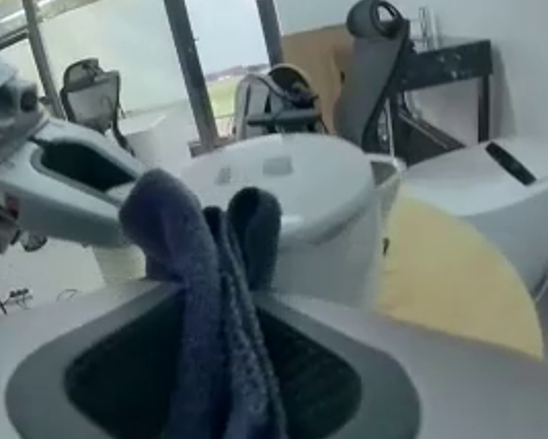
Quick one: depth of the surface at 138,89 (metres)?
2.524 metres.
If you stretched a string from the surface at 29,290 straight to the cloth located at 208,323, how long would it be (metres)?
1.985 metres.
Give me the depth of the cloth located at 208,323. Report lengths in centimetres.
9.4 centimetres.
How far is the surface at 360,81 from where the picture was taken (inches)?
43.0 inches.
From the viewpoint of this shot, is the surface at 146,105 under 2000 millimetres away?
No.
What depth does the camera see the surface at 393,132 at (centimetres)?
122.4 centimetres.
